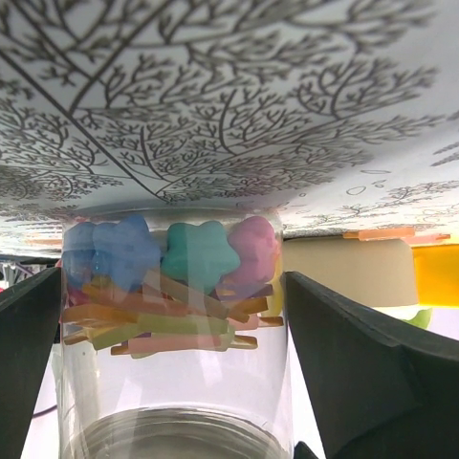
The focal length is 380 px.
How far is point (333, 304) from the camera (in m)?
0.105
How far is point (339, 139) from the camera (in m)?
0.061
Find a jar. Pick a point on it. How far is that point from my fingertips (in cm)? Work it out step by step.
Where the fingertips would meet: pixel (171, 278), depth ~ 14.9 cm
Jar: pixel (175, 372), depth ~ 11.4 cm
Ahead = object depth - fingertip depth = 11.4 - 14.9 = -3.5 cm
Right of the fingertips ~ 0.1 cm
Down from the fingertips ~ 2.4 cm
Straight-line distance = sqrt(ahead**2 + right**2 + down**2) = sqrt((-3.5)**2 + 0.1**2 + 2.4**2) = 4.2 cm
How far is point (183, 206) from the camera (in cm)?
11.9
